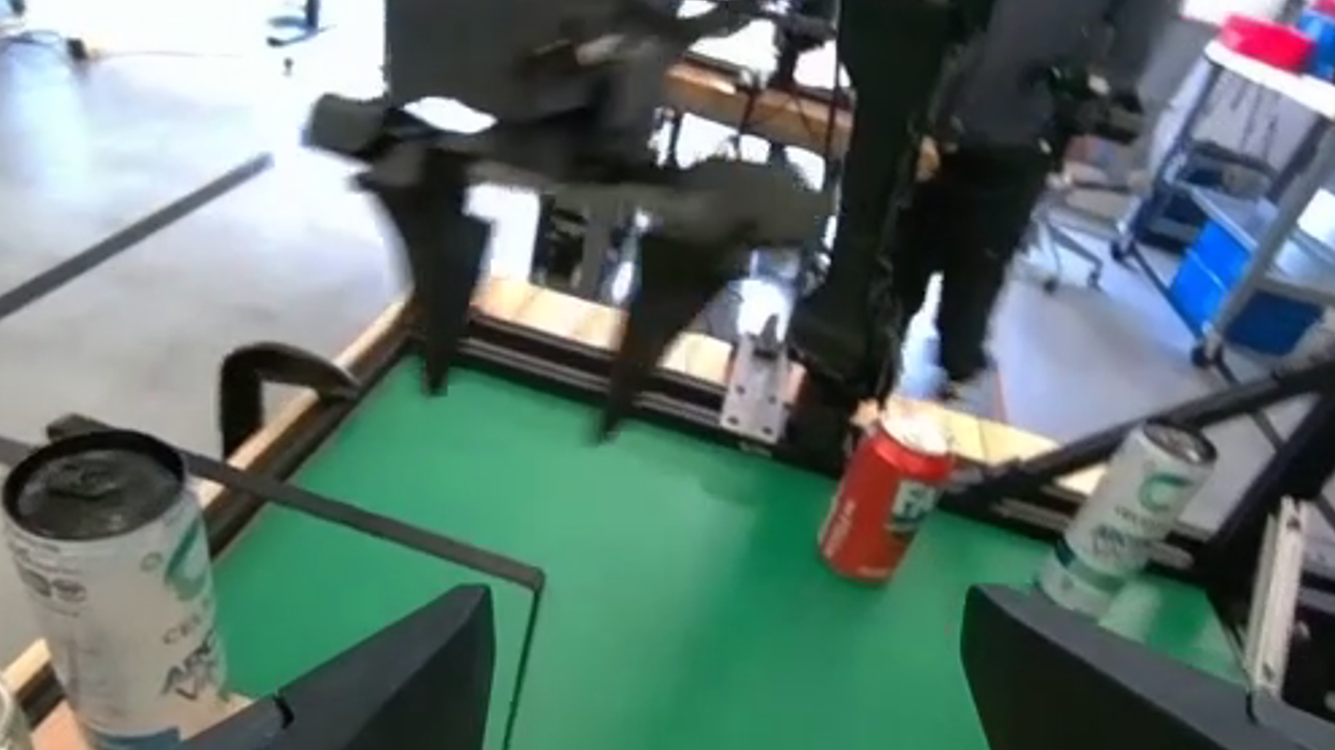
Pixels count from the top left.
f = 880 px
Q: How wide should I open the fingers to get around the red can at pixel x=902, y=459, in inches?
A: Just about 2.4 inches.
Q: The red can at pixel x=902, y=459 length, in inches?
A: Approximately 5.0 inches.
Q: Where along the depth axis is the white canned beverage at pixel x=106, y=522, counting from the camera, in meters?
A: The camera is 0.282 meters from the white canned beverage at pixel x=106, y=522.
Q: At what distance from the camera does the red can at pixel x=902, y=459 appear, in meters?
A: About 0.586 meters.
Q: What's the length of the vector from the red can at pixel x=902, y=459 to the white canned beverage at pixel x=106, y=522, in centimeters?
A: approx 46.1 centimeters
